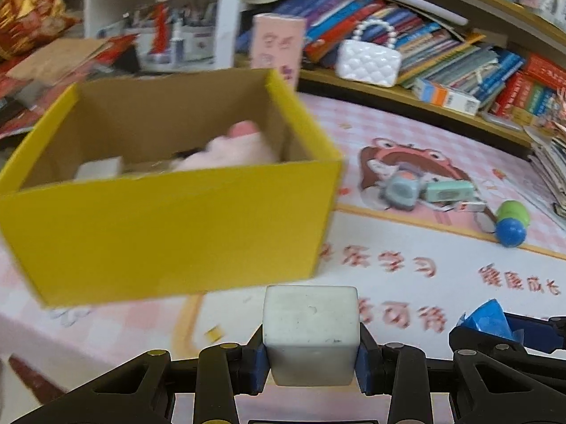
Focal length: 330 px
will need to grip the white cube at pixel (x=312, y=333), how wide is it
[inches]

approximately 1.4 inches

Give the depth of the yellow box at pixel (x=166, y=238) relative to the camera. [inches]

approximately 8.0 inches

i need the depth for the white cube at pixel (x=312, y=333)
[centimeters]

approximately 12.1 centimeters

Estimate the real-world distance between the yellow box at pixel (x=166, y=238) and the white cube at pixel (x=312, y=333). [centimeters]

approximately 13.2 centimeters

